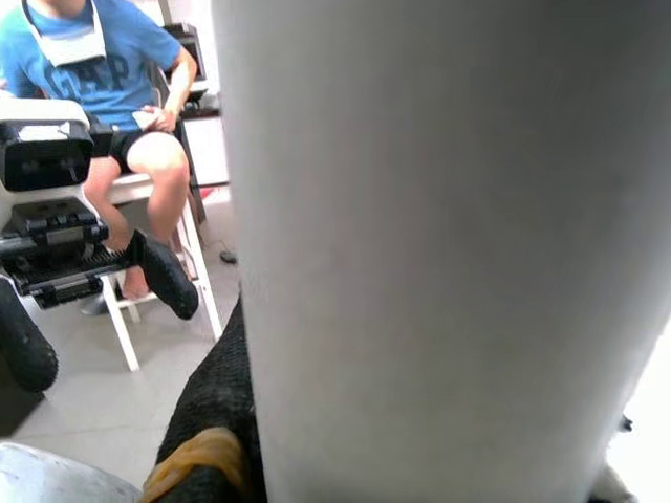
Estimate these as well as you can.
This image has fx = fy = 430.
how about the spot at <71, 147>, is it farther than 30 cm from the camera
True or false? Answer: false
